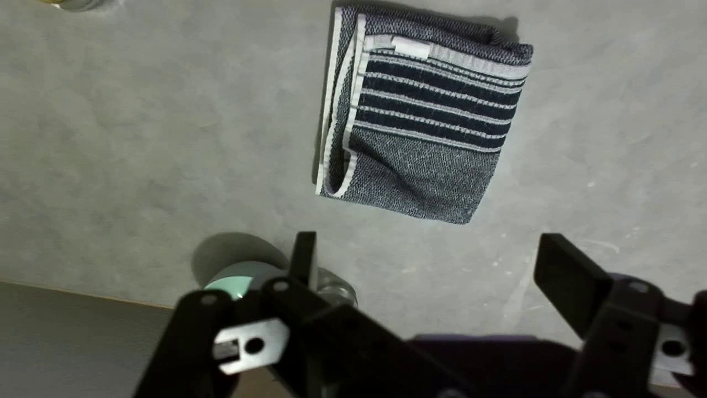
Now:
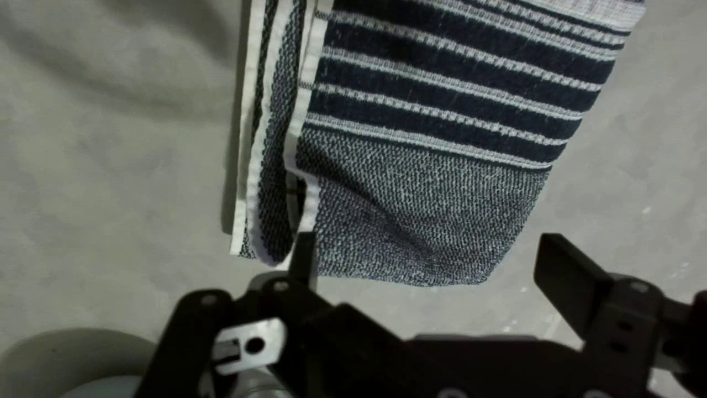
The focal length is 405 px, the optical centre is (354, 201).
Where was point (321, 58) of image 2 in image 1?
[361, 94]
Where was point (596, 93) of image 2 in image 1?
[512, 109]
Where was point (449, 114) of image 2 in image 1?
[430, 120]
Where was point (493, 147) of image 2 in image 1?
[458, 139]
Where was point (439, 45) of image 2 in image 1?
[420, 86]
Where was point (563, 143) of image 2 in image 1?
[501, 138]
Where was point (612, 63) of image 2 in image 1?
[517, 94]
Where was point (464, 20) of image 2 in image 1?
[432, 74]
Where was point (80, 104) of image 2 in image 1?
[250, 115]
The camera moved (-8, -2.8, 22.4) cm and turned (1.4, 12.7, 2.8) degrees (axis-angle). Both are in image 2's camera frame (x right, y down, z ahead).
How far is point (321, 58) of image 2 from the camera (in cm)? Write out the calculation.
Same point in image 1: (361, 94)
Lens distortion: small
Corrected for the turn = (361, 94) rotated by (-1.4, -12.7, -2.8) degrees = (265, 104)
Shift in x = 265 - 321 = -56 px
Pixels from centre = 265 - 354 = -89 px
Depth = (focal length × move right - pixels from centre × move ahead) / shift = (405 × (-8) - (-89) × 22.4) / (-56) = (-3240 - (-1993.6)) / (-56) = -1246.4 / (-56) = 22.3 cm
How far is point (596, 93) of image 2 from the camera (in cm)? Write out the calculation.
Same point in image 1: (512, 109)
Lens distortion: small
Corrected for the turn = (512, 109) rotated by (-1.4, -12.7, -2.8) degrees = (411, 119)
Shift in x = 411 - 596 = -185 px
Pixels from centre = 411 - 354 = 57 px
Depth = (focal length × move right - pixels from centre × move ahead) / shift = (405 × (-8) - 57 × 22.4) / (-185) = (-3240 - 1276.8) / (-185) = -4516.8 / (-185) = 24.4 cm
